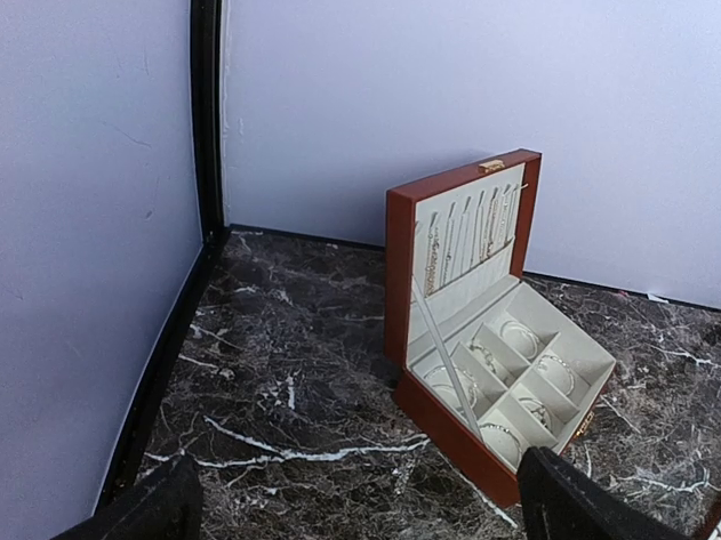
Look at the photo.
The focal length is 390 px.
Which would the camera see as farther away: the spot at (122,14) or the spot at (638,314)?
The spot at (638,314) is further away.
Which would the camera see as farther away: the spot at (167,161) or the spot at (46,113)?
The spot at (167,161) is further away.
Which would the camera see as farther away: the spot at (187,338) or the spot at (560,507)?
The spot at (187,338) is further away.
